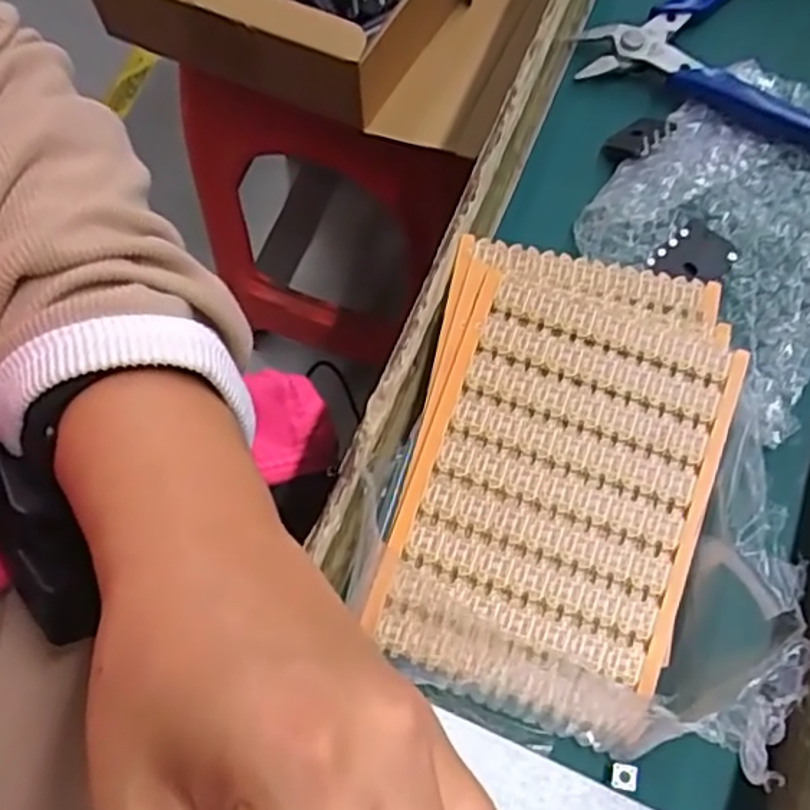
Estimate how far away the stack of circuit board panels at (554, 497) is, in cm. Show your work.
Edges: (609, 264), (519, 720)
Physical size ≈ 14.1 cm
Size in the image = √((609 − 519)² + (720 − 264)²) = 465 px
Focal length ≈ 810 px
Depth = focal length × physical size ÷ size in the image = 810 × 14.1 ÷ 465 = 24.6 cm
